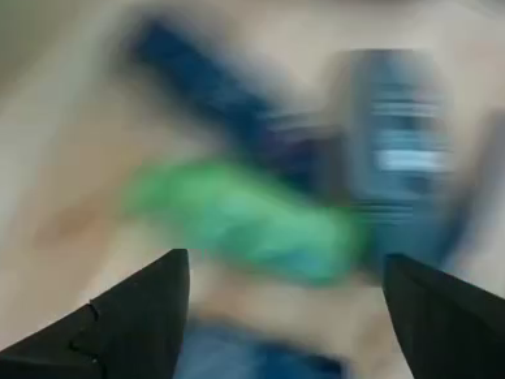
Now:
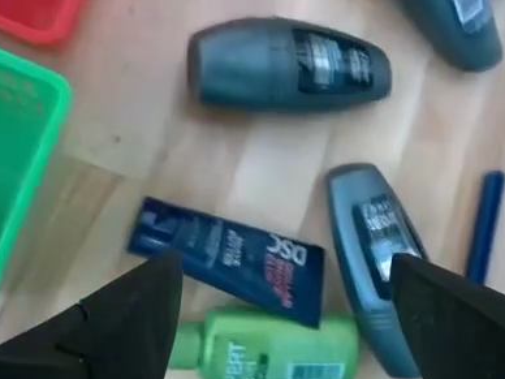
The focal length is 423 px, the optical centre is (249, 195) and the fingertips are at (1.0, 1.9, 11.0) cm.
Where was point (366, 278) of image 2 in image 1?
[371, 164]
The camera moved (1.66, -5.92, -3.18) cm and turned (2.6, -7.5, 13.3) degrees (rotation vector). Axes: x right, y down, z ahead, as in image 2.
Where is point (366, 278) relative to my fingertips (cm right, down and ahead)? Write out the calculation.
Same point in image 1: (371, 164)
Lens distortion: small
Corrected for the turn = (371, 164) rotated by (-2.6, 7.5, -13.3) degrees = (424, 147)
Parallax in y = 147 − 278 = -131 px
Pixels from centre = 147 − 195 = -48 px
Depth = (focal length × move down − pixels from centre × move ahead) / parallax = (423 × (-5.92) − (-48) × (-3.18)) / (-131) = (-2504.16 − 152.64) / (-131) = -2656.8 / (-131) = 20.3 cm
Right of the camera = (x − centre x) × depth / focal length = (366 − 249) × 20.3 / 423 = 5.6 cm
Down from the camera = (y − centre y) × depth / focal length = (278 − 195) × 20.3 / 423 = 4.0 cm
Offset = (right, down, depth) − fingertips = (5.6, 4.0, 20.3) − (1.0, 1.9, 11.0) = (4.6, 2.1, 9.3) cm
Between the fingers? no
